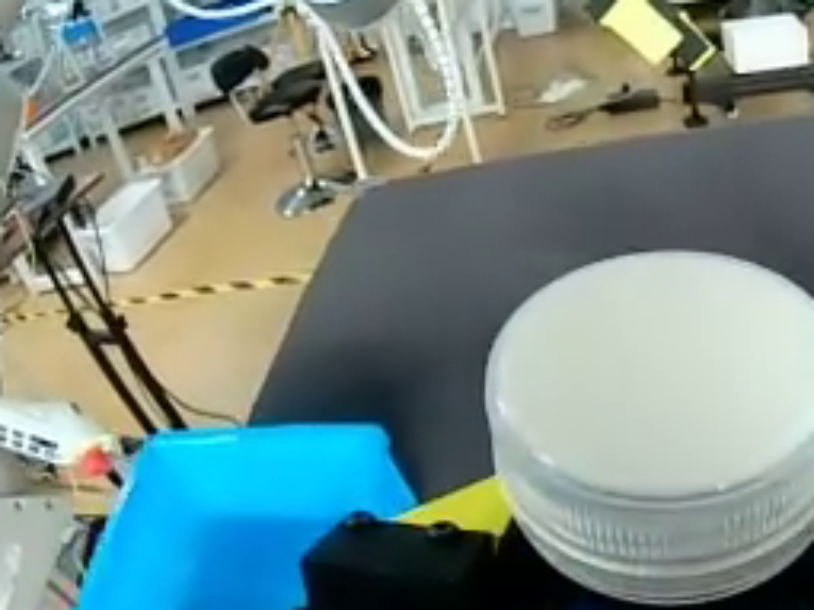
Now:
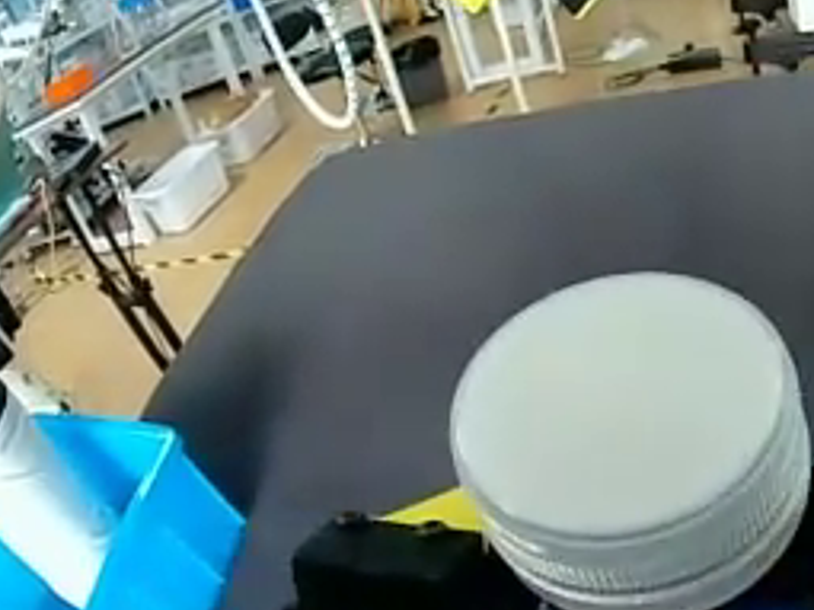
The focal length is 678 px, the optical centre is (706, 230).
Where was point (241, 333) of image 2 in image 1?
[342, 350]
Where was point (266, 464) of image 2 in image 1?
[422, 462]
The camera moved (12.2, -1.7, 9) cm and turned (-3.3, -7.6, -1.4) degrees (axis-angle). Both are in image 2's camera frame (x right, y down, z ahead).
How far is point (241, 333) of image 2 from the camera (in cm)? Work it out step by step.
Same point in image 1: (342, 350)
Lens distortion: too large to triangulate
Depth by eye ≈ 40.1 cm
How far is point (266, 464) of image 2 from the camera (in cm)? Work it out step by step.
Same point in image 1: (422, 462)
Lens distortion: too large to triangulate
Depth by eye ≈ 30.3 cm
